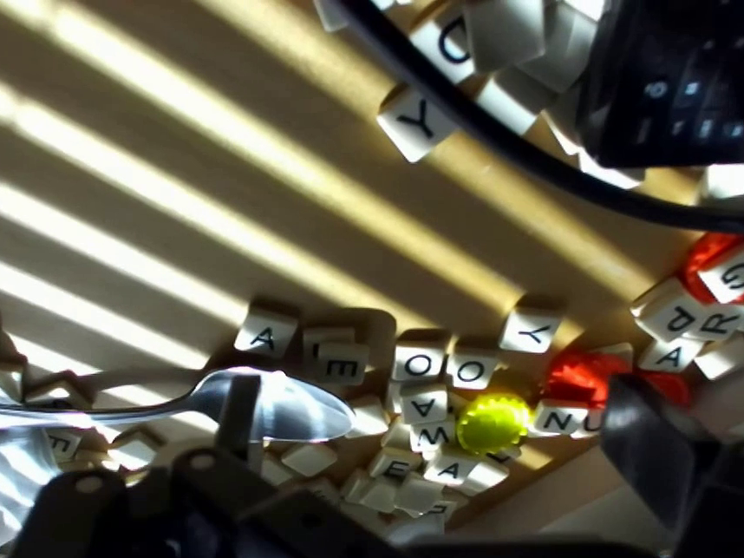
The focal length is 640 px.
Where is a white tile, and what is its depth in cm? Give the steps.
Position in the image: (414, 122)
Opposite edges: (393, 98), (434, 146)
Apparent span = sqrt((434 - 393)**2 + (146 - 98)**2) = 63 px
True span ~ 1.9 cm
Depth = focal length * true span / apparent span = 640 * 1.9 / 63 = 19.3 cm
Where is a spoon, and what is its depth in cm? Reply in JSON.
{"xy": [303, 413], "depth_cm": 24.4}
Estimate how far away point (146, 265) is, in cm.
21.6
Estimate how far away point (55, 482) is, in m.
0.107
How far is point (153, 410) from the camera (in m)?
0.250
